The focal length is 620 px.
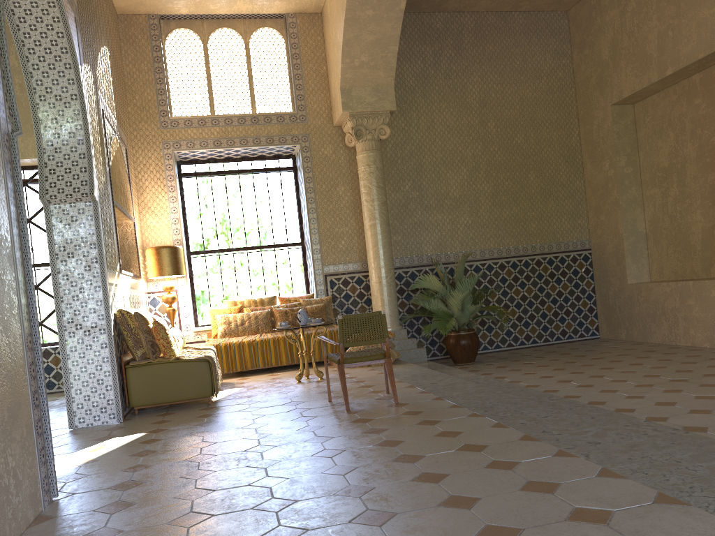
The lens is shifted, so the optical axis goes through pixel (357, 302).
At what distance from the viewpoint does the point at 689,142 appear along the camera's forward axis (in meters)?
13.0

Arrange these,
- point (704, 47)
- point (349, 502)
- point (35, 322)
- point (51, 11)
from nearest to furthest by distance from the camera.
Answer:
1. point (349, 502)
2. point (35, 322)
3. point (51, 11)
4. point (704, 47)

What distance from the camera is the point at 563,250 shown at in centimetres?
1559

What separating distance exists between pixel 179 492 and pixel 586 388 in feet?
21.9

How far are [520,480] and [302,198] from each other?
439 inches

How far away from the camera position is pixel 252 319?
43.2 ft

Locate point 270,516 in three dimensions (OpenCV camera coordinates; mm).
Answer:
(-600, 1481, 4270)

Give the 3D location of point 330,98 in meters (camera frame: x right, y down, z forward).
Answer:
(-0.62, -4.74, 14.33)

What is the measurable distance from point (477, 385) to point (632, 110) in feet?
31.0

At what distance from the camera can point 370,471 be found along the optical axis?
5.09 meters

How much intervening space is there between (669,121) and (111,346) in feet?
40.1

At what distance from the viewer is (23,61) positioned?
8.06m

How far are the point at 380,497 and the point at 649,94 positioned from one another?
42.3ft

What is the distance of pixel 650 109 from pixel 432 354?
7.46 m

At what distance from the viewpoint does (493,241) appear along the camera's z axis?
15.2m

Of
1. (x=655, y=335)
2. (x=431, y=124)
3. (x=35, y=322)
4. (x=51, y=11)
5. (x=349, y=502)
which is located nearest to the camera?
(x=349, y=502)

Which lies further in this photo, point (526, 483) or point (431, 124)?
point (431, 124)

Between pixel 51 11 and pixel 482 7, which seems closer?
pixel 51 11

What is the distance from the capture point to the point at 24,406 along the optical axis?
188 inches

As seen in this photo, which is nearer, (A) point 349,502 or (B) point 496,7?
(A) point 349,502

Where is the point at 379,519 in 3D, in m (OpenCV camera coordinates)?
(0.14, 1.41, 4.01)

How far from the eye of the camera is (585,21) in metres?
15.0

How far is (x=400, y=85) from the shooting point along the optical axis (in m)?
14.7
